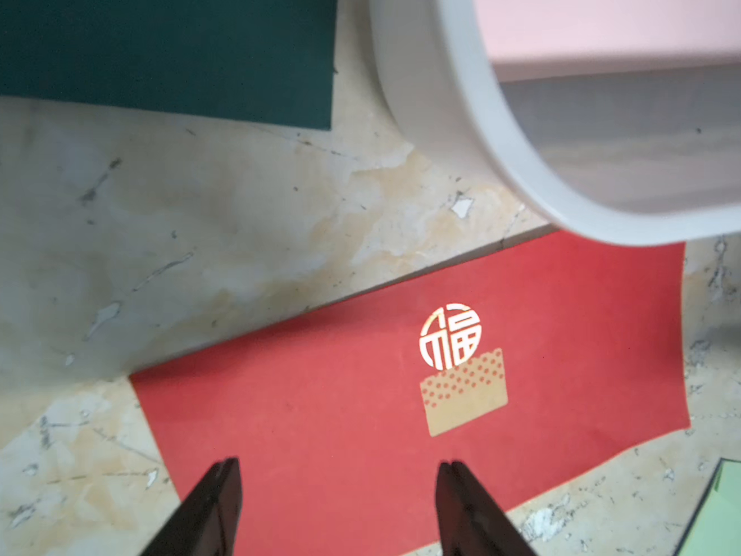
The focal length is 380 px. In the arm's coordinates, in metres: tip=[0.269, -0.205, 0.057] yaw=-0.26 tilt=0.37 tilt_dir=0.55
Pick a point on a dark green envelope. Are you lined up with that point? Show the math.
Dark green envelope: at (177, 19)
Spot straight below the gripper: (316, 388)
Error right in the image ≈ -0.036 m
Error up in the image ≈ 0.109 m
Image right, in the arm's axes = (cos(yaw), sin(yaw)) = (cos(-0.26), sin(-0.26)) = (0.966, -0.257)
Image up, in the arm's axes = (-sin(yaw), cos(yaw)) = (0.257, 0.966)
Move = error right × image right + error up × image up = -0.036 × (0.966, -0.257) + 0.109 × (0.257, 0.966) = (-0.007, 0.115) m
Target = tip + move = (0.269, -0.205) + (-0.007, 0.115) = (0.262, -0.090) m
Length of the move = √((-0.007)² + 0.115²) = 0.115 m
Lined up (within 0.02 m)? 0.115 ≥ 0.02, so no
